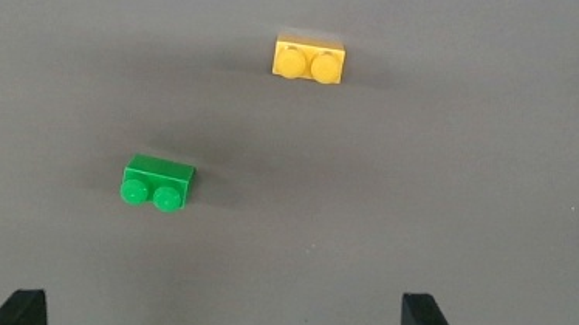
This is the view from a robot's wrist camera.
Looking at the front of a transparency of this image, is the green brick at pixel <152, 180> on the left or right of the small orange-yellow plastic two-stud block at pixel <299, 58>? left
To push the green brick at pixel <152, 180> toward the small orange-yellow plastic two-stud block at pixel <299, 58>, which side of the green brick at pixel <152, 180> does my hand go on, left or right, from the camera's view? left
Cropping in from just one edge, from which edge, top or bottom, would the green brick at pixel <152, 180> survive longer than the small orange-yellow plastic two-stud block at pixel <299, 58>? top
